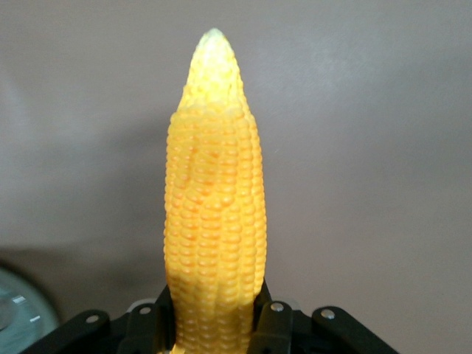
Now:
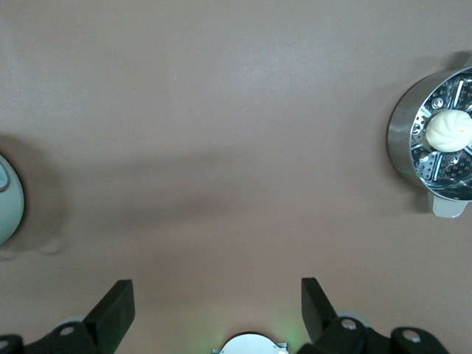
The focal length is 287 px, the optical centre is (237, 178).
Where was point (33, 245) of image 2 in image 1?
out of view
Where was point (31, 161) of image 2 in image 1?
[64, 282]
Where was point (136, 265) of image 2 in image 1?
out of view
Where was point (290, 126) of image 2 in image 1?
[443, 206]
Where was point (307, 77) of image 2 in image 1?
out of view
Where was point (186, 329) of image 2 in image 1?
out of view
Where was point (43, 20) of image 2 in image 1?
[71, 84]
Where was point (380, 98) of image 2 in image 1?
out of view
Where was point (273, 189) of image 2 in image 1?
[413, 290]
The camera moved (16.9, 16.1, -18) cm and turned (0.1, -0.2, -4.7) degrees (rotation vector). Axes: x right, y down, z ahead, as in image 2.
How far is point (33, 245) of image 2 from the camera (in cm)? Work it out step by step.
Same point in image 1: out of view, so can't triangulate
Estimated depth ≈ 62.1 cm
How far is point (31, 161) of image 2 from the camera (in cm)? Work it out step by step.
Same point in image 1: (64, 282)
Lens distortion: small
Without the rotation = (64, 282) rotated by (-0.1, 0.2, 4.7) degrees = (57, 268)
Parallax in y = 268 − 161 = 107 px
Pixels from centre = 268 − 178 = 90 px
Depth = (focal length × move down − pixels from centre × move ahead) ÷ parallax = (287 × 16.1 − 90 × (-18)) ÷ 107 = (4620.7 − (-1620)) ÷ 107 = 6240.7 ÷ 107 = 58.3 cm
